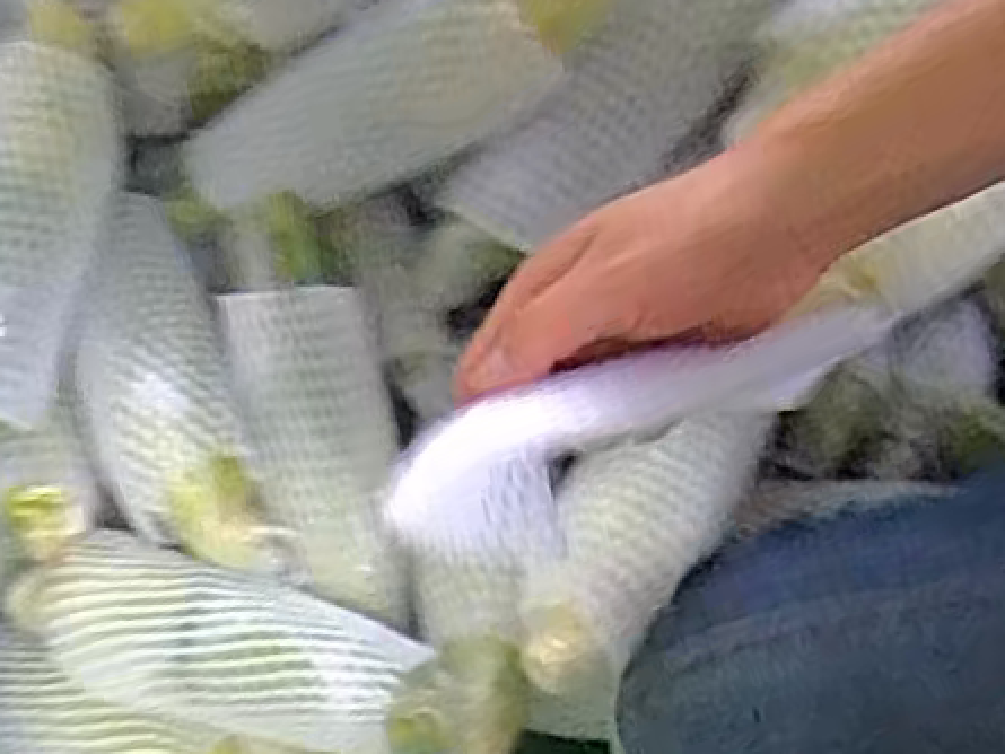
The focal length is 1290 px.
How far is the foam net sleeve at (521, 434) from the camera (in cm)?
40.6
